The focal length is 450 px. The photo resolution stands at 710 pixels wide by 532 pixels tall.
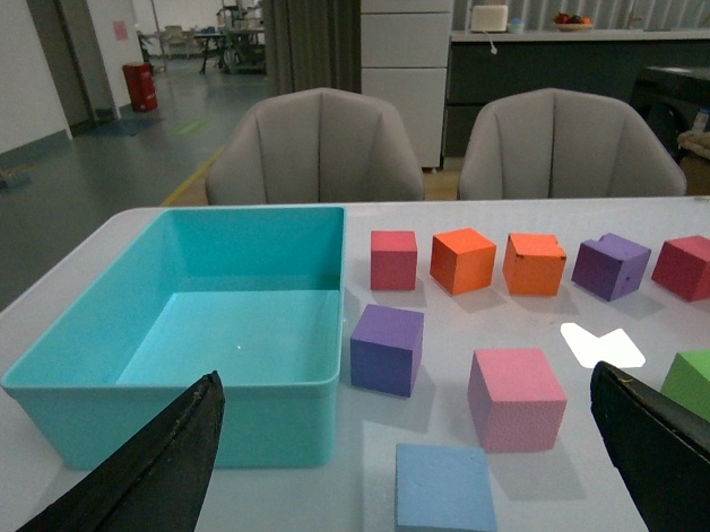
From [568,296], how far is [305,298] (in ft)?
1.11

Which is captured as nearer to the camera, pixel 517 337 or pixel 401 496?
pixel 401 496

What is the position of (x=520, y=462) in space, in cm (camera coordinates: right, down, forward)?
(13.6, 16.2, 36.6)

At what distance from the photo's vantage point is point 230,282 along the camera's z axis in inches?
24.08

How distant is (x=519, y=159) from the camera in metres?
1.04

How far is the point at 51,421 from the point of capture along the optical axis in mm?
325

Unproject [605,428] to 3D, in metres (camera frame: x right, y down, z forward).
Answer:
(0.053, 0.034, 0.094)

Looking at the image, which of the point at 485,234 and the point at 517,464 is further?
the point at 485,234

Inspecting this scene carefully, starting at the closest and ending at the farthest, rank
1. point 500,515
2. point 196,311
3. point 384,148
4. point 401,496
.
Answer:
point 401,496 < point 500,515 < point 196,311 < point 384,148

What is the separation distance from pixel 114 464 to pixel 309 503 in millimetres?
307

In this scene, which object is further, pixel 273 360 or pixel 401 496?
pixel 273 360

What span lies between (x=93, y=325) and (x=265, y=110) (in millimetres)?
746

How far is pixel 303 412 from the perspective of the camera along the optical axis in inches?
12.63

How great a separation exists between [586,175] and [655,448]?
1102mm

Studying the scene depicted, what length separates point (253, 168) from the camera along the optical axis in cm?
103.5

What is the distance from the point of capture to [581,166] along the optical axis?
41.01 inches

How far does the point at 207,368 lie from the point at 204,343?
1.70 inches

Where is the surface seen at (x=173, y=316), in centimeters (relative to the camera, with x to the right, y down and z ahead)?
(-22.2, 6.2, 55.0)

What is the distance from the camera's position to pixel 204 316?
0.55m

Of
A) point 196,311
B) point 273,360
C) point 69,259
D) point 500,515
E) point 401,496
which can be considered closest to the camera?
point 401,496

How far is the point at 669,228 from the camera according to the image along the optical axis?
75.7cm

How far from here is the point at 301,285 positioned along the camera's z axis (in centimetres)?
60.6

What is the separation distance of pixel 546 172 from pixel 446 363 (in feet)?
2.50
